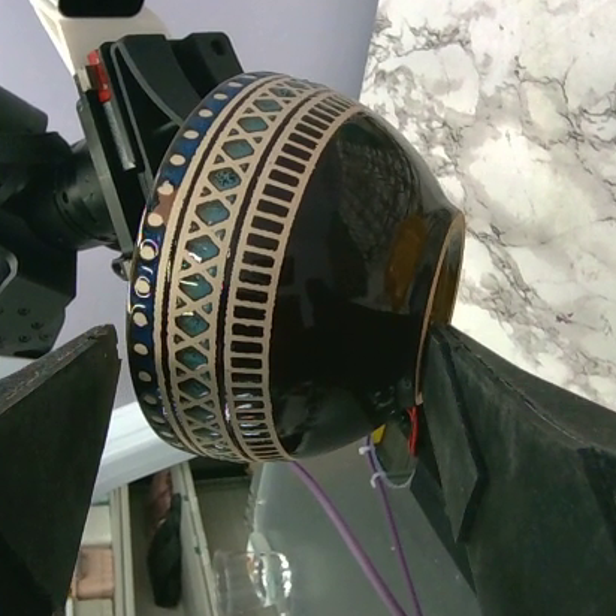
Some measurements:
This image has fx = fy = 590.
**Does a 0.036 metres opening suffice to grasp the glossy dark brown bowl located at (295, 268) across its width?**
No

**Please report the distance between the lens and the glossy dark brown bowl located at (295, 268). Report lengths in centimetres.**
12.4 centimetres

